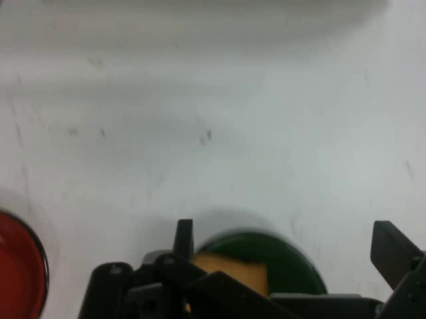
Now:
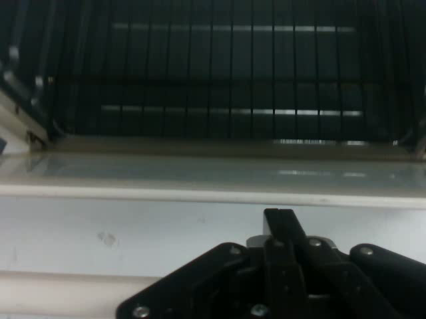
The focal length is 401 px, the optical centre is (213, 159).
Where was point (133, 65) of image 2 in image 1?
out of view
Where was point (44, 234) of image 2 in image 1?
[43, 55]
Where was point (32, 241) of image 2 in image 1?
[32, 60]
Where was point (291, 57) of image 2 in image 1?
out of view
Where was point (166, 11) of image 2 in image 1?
out of view
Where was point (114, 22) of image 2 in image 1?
out of view
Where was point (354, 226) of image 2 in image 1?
[300, 36]
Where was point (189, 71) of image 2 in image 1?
out of view
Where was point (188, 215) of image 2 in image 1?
[164, 35]
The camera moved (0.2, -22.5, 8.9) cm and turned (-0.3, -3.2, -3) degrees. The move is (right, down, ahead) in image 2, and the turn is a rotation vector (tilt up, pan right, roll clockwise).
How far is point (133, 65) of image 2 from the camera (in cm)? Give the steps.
Same point in image 1: out of view, so can't triangulate
Estimated depth ≈ 48.1 cm
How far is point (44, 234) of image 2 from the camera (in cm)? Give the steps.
Same point in image 1: (43, 55)
Lens distortion: small
With the camera's turn undone = (43, 55) rotated by (0.3, 3.2, 3) degrees = (74, 47)
Parallax in y = 47 − 234 = -187 px
Pixels from centre = 47 − 159 = -112 px
Depth = (focal length × move down − pixels from centre × move ahead) ÷ parallax = (401 × (-22.5) − (-112) × 8.9) ÷ (-187) = (-9022.5 − (-996.8)) ÷ (-187) = -8025.7 ÷ (-187) = 42.9 cm
